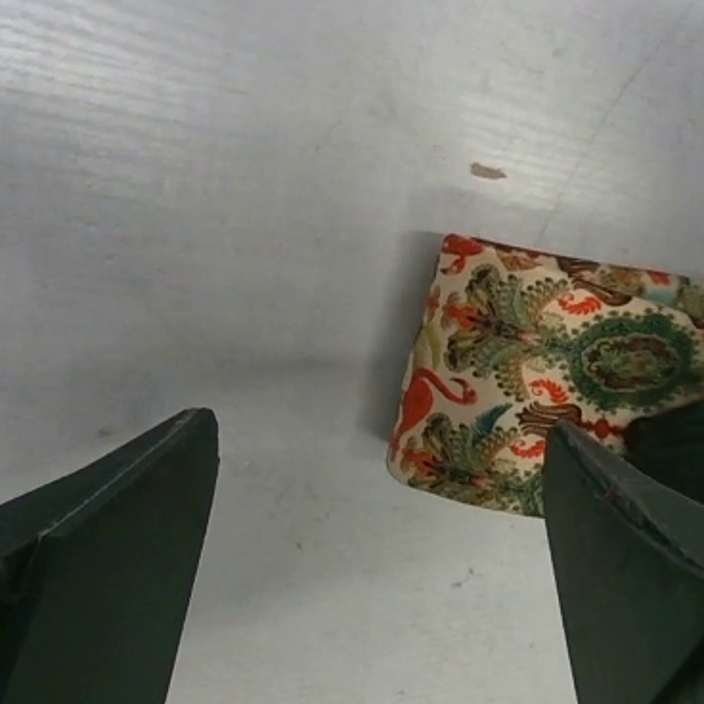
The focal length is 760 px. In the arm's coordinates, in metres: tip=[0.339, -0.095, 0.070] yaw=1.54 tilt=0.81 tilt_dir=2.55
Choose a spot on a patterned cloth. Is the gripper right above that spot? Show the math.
Patterned cloth: pixel (534, 339)
Spot straight below the gripper: (278, 368)
Gap right in the image ~ 0.059 m
Gap up in the image ~ 0.009 m
Image right, in the arm's axes = (cos(yaw), sin(yaw)) = (cos(1.54), sin(1.54)) = (0.031, 1.000)
Image up, in the arm's axes = (-sin(yaw), cos(yaw)) = (-1.000, 0.031)
Move = gap right * image right + gap up * image up = 0.059 * (0.031, 1.000) + 0.009 * (-1.000, 0.031) = (-0.007, 0.059) m
New position = tip + move = (0.339, -0.095) + (-0.007, 0.059) = (0.332, -0.036) m
Distance to move = sqrt((-0.007)**2 + 0.059**2) = 0.059 m
Lined up (within 0.02 m)? 0.059 >= 0.02, so no
